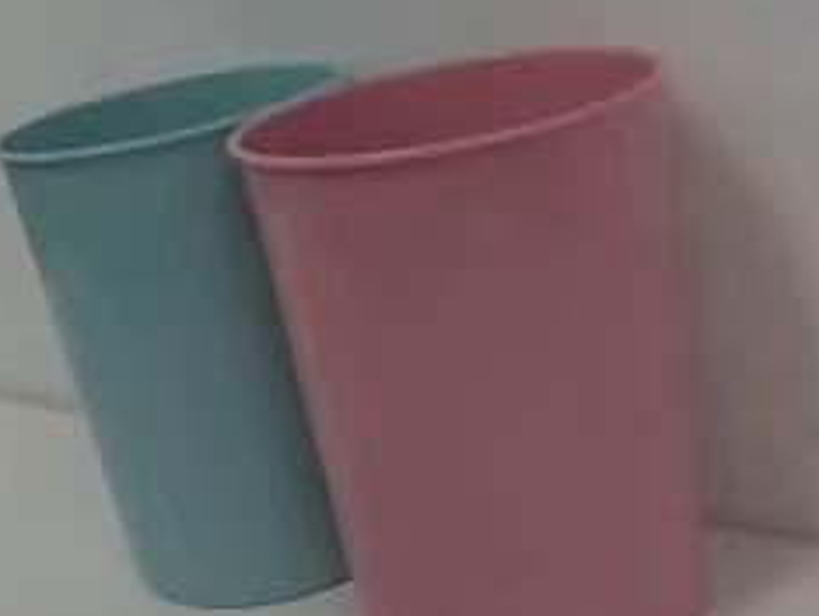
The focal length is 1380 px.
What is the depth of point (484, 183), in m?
0.445
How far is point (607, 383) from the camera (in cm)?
48.9
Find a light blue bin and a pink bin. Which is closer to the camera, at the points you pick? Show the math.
Light blue bin: pixel (148, 253), depth ≈ 56.2 cm
Pink bin: pixel (488, 323), depth ≈ 46.7 cm
Compare the depths: 46.7 < 56.2
Closer to the camera: pink bin
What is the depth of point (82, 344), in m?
0.602
